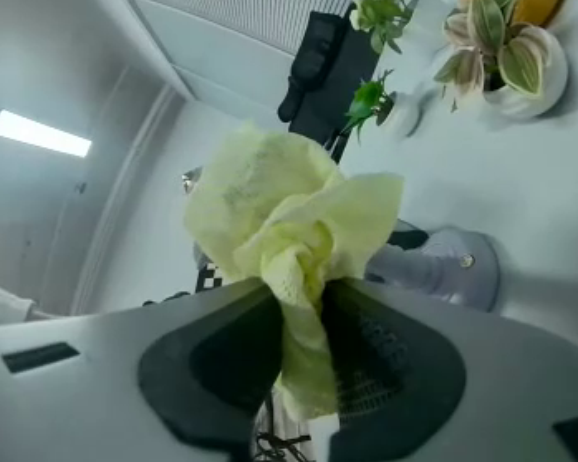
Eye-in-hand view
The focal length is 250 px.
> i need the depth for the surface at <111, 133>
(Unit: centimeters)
about 272.6 cm
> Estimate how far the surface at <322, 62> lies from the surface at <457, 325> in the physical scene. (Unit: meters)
about 1.077 m
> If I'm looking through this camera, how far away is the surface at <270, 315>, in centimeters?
about 9.9 cm
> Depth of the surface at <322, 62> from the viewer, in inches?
about 34.0 in
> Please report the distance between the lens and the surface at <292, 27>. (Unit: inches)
about 37.2 in
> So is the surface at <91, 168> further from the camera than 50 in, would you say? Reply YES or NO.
YES
